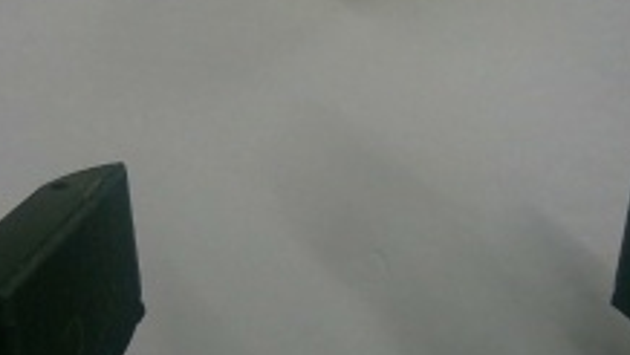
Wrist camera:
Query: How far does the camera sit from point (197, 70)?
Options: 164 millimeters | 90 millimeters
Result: 164 millimeters
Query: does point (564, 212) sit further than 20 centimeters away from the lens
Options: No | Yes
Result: No
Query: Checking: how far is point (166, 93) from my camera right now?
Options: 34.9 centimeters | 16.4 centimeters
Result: 16.4 centimeters
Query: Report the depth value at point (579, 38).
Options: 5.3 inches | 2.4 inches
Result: 5.3 inches
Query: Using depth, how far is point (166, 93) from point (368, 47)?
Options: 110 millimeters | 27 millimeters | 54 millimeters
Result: 54 millimeters
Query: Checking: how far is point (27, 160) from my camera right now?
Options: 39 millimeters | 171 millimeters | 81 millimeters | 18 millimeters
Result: 171 millimeters
